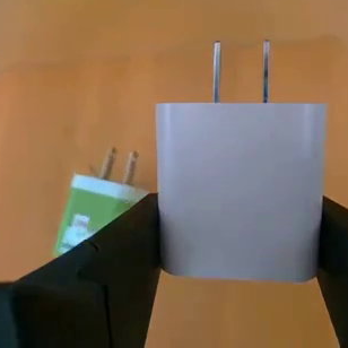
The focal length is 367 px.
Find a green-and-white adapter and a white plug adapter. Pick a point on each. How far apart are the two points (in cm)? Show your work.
Green-and-white adapter: at (91, 213), depth ≈ 15.9 cm
White plug adapter: at (238, 183), depth ≈ 8.4 cm
Gap in the image plane ≈ 6.1 cm
Depth gap = 15.9 − 8.4 = 7.5 cm
Straight-line distance = √(gap in the image plane² + depth gap²) = √(6.1² + 7.5²) = 9.7 cm
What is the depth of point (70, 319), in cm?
3.8
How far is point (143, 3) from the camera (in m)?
0.174
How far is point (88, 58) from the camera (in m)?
0.219
